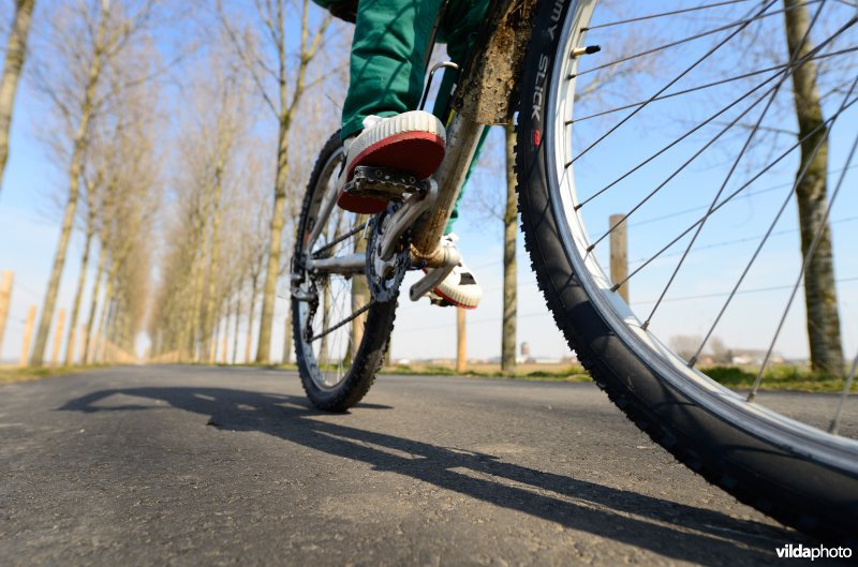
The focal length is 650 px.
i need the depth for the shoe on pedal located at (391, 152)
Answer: Roughly 101.1 cm.
